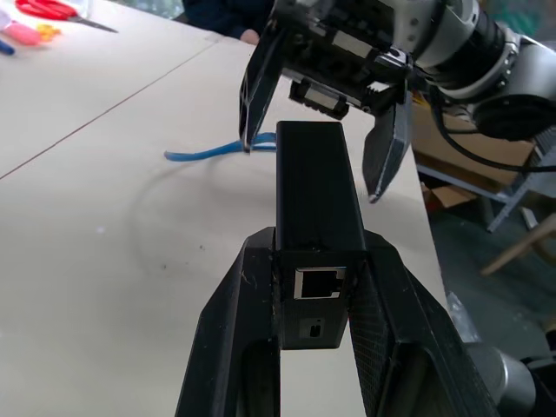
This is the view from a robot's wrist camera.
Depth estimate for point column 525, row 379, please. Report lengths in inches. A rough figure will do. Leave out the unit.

13

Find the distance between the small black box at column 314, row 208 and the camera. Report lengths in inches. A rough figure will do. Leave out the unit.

3

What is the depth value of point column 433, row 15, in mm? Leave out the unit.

211

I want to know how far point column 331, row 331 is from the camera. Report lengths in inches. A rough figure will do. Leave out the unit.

4

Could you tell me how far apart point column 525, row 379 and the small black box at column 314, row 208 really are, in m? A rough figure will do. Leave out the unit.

0.37

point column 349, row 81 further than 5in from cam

Yes.

